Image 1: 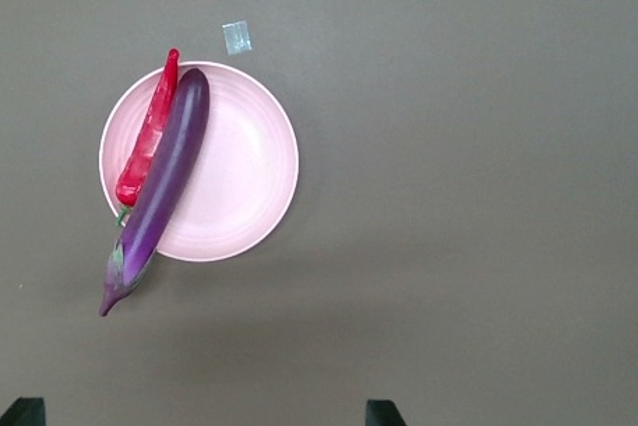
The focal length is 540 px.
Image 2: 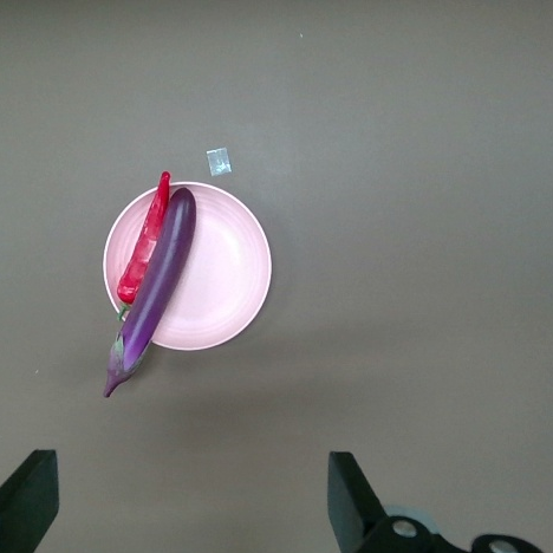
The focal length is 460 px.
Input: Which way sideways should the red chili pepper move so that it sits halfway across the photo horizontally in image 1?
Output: right
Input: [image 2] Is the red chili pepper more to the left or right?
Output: left
